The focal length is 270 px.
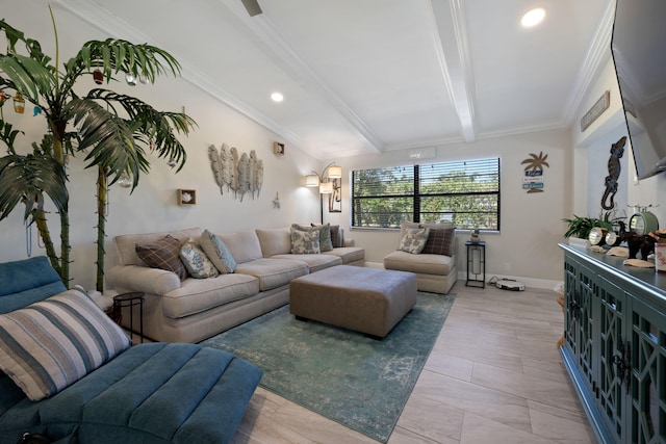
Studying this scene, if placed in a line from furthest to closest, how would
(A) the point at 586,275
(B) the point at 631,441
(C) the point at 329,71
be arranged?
1. (C) the point at 329,71
2. (A) the point at 586,275
3. (B) the point at 631,441

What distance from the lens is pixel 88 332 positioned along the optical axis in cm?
131

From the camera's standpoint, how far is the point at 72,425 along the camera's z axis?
3.39 feet

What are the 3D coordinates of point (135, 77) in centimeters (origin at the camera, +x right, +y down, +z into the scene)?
(-127, -93, 172)

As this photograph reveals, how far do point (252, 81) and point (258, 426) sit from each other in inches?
139

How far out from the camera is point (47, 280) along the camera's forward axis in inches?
58.6

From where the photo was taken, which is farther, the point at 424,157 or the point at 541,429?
the point at 424,157

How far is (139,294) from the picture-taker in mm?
2166

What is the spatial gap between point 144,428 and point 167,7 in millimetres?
3101

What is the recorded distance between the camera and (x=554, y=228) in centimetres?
377

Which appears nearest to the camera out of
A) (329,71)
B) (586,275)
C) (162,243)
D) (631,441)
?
(631,441)

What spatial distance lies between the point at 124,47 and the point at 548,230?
4.99 meters

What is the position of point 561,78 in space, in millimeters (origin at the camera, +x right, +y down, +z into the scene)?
(2467, -1551, 2885)

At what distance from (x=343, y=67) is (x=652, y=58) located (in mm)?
2436

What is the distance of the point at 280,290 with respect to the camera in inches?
122

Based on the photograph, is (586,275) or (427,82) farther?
(427,82)

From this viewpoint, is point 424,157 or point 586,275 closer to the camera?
point 586,275

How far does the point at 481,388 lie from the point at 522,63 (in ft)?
9.81

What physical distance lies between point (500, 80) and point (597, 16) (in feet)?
3.04

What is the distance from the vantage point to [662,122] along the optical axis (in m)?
1.19

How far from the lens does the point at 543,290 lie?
372 centimetres

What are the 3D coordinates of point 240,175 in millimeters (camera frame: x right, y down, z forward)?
(-1346, -684, 3902)

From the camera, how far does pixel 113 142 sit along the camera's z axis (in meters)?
1.46
